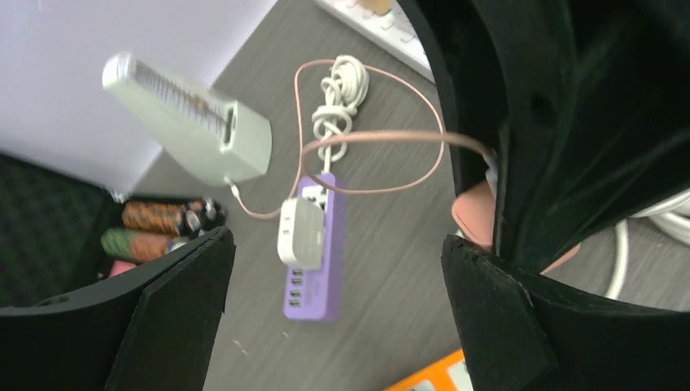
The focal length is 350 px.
the purple plastic power strip located at column 314, row 288 left or right of hand = left
the purple plastic power strip located at column 314, row 288 approach depth from the gripper tips (cm) = 7.4
